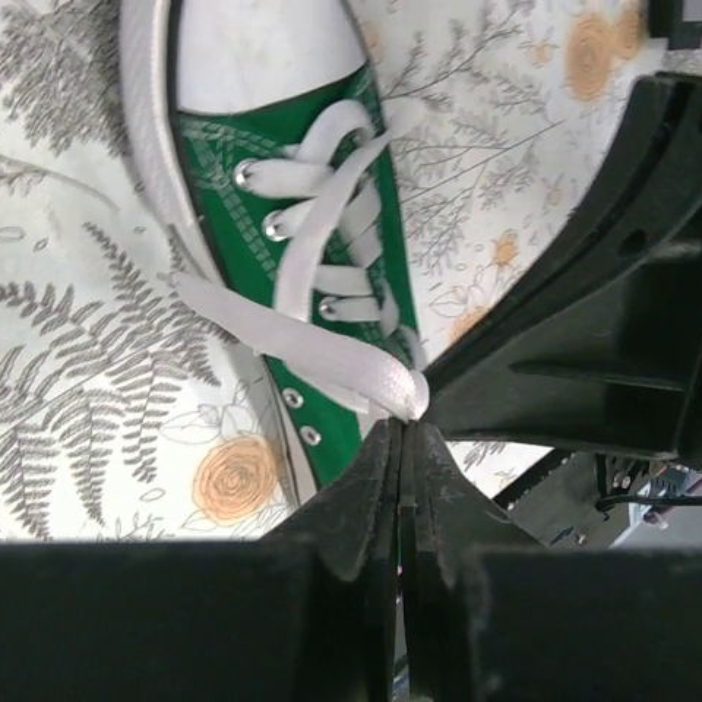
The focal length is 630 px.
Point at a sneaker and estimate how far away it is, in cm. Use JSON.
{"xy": [258, 135], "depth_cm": 18.9}
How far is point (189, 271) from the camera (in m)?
0.232
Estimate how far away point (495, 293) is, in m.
0.350
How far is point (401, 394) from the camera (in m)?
0.136
